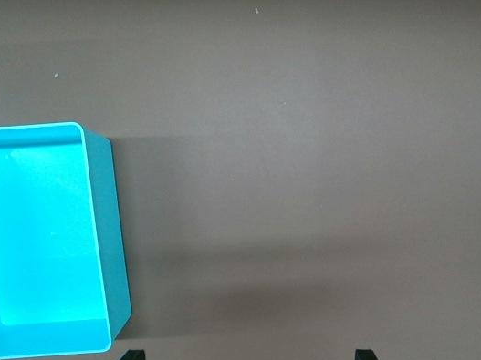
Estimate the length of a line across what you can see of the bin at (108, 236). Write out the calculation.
True size ≈ 31.7 cm
Opposite edges: (41, 124), (56, 355)
Size in the image = √((56 - 41)² + (355 - 124)²) = 231 px
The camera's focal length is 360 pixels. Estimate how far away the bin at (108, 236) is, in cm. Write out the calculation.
Distance = focal length · true size / size in the image = 360 · 31.7 / 231 = 49.4 cm
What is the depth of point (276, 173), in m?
0.55
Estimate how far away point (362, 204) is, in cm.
56.3
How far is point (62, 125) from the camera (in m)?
0.44
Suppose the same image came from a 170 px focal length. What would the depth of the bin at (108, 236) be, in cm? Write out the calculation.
Distance = focal length · true size / size in the image = 170 · 31.7 / 231 = 23.3 cm
